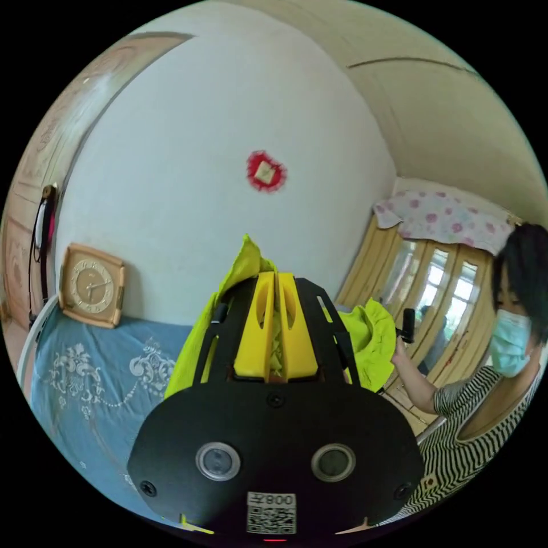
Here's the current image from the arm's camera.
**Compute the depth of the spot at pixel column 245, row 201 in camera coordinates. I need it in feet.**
3.1 feet

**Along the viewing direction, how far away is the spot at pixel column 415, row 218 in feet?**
4.6 feet

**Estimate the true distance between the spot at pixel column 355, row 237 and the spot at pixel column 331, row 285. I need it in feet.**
2.2 feet

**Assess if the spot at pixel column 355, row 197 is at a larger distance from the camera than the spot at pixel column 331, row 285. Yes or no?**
no

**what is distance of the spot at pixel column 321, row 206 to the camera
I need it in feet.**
4.4 feet

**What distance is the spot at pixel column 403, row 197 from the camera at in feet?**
5.0 feet

